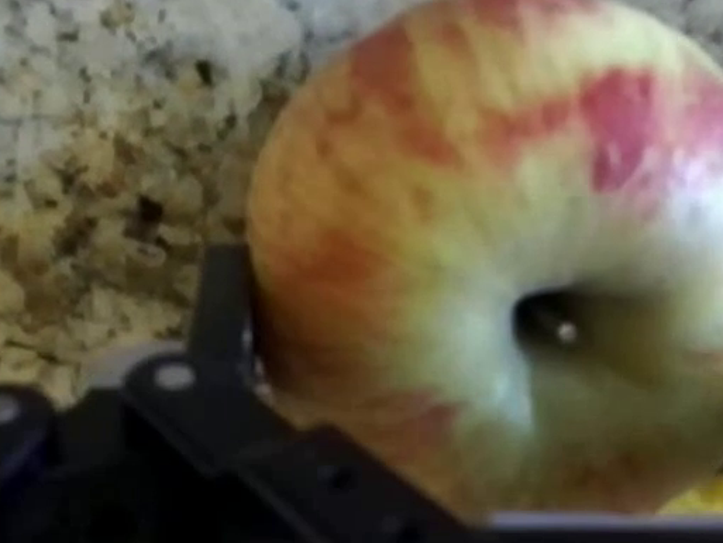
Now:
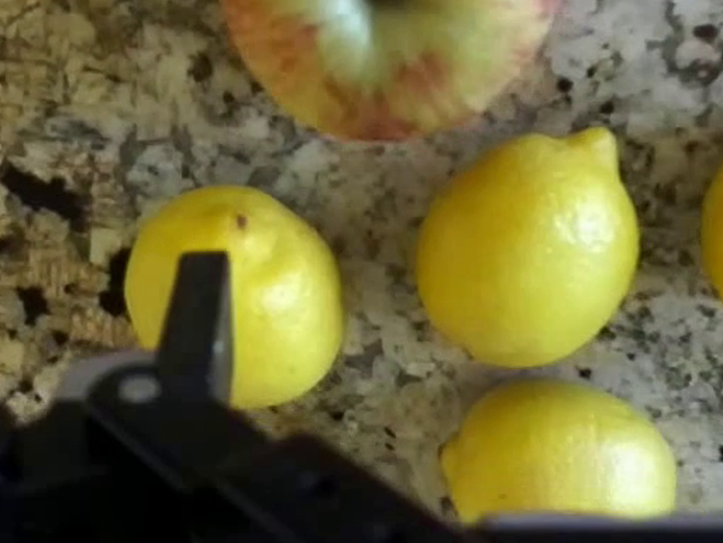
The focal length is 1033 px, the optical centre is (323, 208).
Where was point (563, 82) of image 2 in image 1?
hidden
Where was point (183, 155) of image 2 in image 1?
hidden
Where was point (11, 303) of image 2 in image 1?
out of view
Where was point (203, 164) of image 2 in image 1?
hidden
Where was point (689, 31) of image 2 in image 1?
out of view
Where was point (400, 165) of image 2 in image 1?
hidden
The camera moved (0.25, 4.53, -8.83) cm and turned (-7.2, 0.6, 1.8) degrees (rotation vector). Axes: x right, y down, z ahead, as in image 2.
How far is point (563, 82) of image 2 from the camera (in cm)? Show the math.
Match in image 1: hidden, so can't triangulate
Depth by eye ≈ 30.0 cm
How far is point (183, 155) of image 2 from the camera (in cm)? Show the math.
Match in image 1: hidden, so can't triangulate
Depth by eye ≈ 32.1 cm
